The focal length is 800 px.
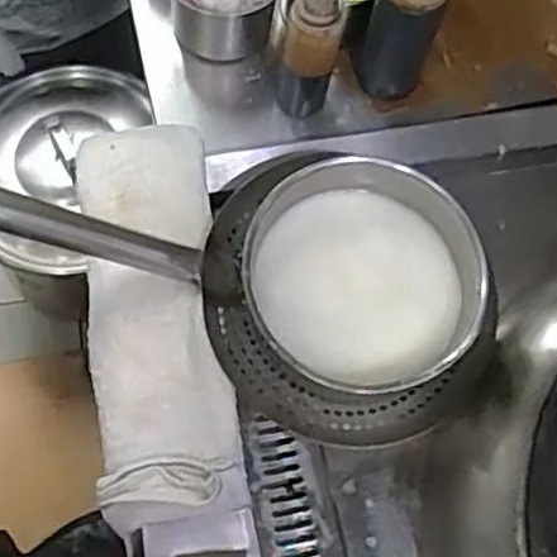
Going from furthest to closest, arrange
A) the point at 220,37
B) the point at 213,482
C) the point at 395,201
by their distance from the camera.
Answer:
the point at 220,37
the point at 395,201
the point at 213,482

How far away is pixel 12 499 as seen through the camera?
1323mm

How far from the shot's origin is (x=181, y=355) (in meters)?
0.64

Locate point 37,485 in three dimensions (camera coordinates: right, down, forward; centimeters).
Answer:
(-39.7, 33.5, 133.3)

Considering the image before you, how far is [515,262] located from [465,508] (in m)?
0.23

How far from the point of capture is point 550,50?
81.7 centimetres

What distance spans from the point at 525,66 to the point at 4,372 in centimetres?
98.6

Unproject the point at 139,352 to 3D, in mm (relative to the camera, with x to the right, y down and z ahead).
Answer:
(-111, 57, 638)

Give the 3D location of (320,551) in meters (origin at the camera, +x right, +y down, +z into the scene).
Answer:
(0.031, 0.213, 0.681)

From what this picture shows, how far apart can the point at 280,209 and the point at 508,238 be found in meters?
0.25

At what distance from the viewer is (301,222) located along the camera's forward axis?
2.099 ft

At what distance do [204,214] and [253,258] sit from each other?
0.298ft

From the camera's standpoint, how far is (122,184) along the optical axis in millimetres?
669

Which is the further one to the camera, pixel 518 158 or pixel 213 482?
pixel 518 158

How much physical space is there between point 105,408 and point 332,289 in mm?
198

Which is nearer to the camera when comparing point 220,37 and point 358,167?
point 358,167

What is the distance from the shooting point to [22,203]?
0.58 meters

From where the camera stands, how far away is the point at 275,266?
62.8cm

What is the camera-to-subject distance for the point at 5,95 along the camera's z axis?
1229mm

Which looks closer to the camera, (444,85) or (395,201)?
(395,201)

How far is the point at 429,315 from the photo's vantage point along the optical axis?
62.3 cm

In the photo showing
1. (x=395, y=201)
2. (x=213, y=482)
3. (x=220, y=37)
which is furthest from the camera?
(x=220, y=37)
